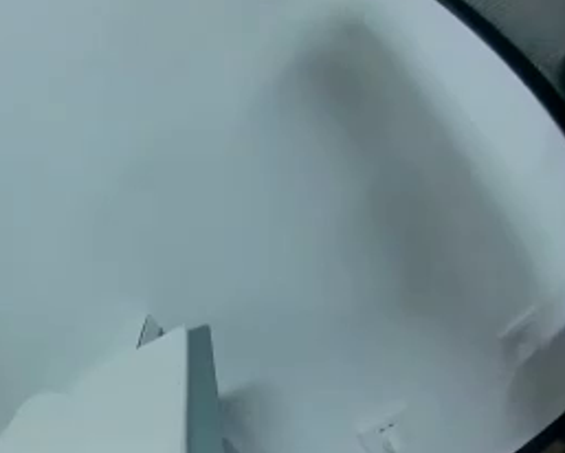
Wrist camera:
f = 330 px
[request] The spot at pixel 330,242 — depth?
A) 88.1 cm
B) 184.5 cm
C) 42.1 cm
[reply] C) 42.1 cm
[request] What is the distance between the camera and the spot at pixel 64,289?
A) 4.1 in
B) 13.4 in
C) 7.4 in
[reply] B) 13.4 in
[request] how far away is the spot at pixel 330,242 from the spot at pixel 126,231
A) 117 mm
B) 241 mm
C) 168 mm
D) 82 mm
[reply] B) 241 mm
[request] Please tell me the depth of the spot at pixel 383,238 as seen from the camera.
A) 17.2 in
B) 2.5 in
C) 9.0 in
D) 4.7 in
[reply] A) 17.2 in
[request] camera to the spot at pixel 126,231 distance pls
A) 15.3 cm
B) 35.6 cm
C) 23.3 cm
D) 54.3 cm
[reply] B) 35.6 cm
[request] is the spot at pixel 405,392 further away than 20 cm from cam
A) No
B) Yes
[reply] B) Yes
